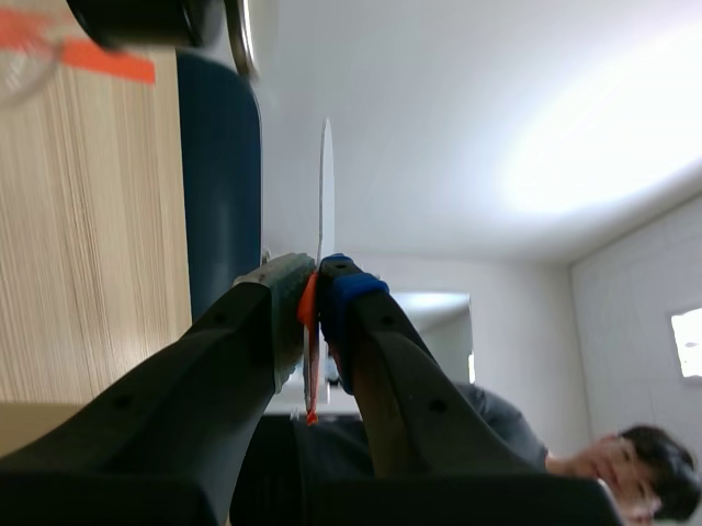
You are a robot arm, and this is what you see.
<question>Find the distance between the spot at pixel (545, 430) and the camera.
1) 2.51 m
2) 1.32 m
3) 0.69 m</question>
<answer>1) 2.51 m</answer>
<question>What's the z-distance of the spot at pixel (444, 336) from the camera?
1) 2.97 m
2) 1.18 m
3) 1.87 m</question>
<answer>1) 2.97 m</answer>
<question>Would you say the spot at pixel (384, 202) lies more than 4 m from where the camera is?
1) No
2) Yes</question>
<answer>1) No</answer>
